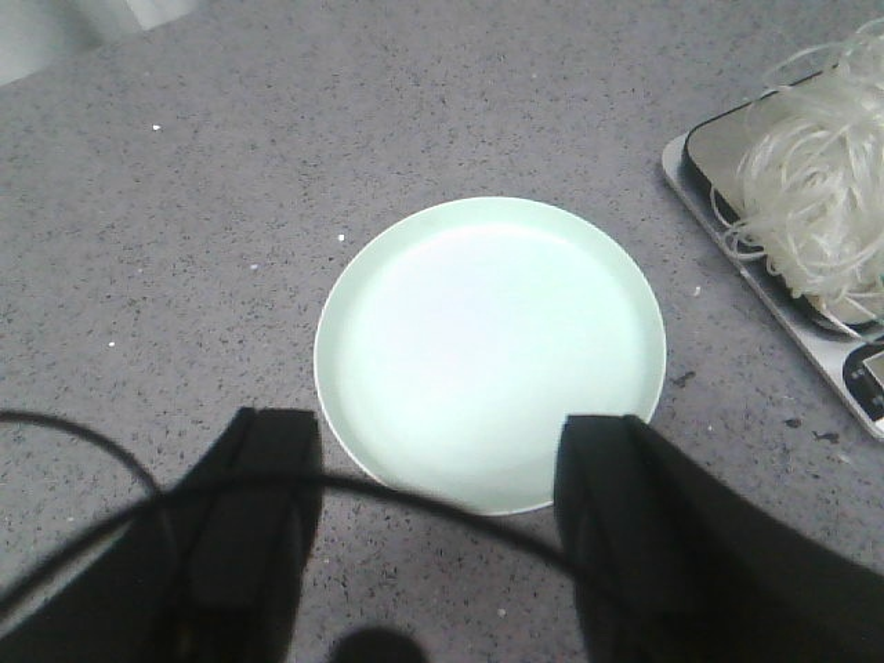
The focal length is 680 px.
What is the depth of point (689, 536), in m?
0.083
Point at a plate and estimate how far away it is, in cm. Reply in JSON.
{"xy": [492, 318], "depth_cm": 38.0}
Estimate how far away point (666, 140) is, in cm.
43.0
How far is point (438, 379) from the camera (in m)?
0.366
